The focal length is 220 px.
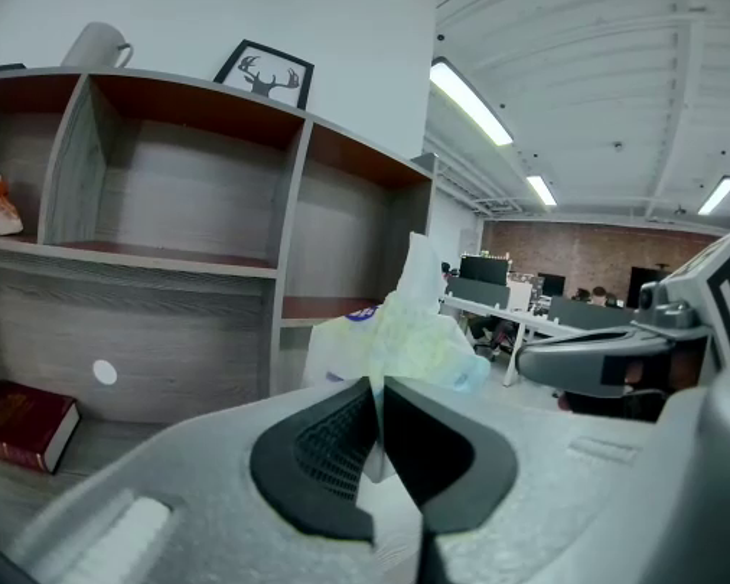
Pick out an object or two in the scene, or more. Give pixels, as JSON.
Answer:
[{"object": "pack", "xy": [409, 333]}]

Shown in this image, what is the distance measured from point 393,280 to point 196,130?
458 millimetres

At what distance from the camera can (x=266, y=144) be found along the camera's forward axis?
0.313m

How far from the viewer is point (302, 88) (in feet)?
0.922

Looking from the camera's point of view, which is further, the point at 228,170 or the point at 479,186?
the point at 479,186

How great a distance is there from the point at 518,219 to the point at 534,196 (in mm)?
801

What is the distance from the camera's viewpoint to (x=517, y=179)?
2937mm

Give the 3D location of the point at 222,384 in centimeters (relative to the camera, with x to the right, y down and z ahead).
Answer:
(-26.8, 17.7, 36.5)

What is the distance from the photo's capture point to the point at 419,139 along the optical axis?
0.486m

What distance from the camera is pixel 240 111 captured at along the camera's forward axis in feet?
0.692

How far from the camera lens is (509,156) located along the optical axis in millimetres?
2226

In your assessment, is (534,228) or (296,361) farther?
(534,228)

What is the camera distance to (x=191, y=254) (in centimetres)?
26.5

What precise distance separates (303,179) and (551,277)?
4.907 m

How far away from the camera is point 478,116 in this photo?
1343 millimetres

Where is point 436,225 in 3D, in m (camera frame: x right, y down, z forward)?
(1.429, -1.327, 4.087)

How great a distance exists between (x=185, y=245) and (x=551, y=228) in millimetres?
5581

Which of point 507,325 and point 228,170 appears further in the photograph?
point 507,325
